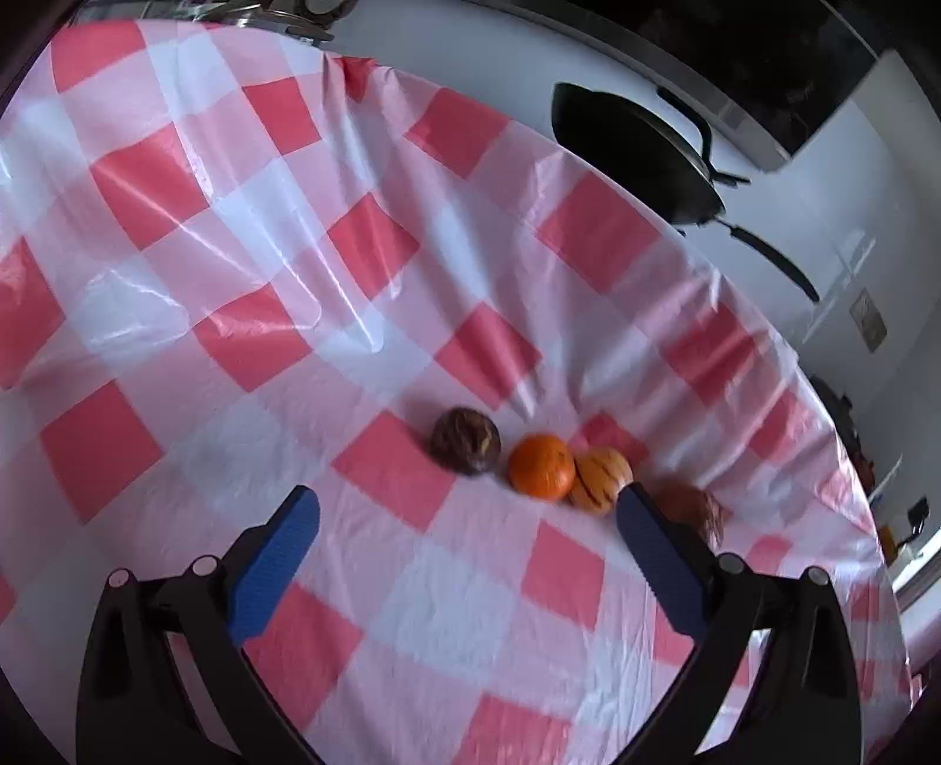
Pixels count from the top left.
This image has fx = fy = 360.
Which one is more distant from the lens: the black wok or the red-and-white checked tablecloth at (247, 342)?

the black wok

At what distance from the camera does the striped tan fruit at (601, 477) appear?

207 millimeters

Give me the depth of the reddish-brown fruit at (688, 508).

212 millimeters

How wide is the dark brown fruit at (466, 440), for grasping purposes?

40 millimeters

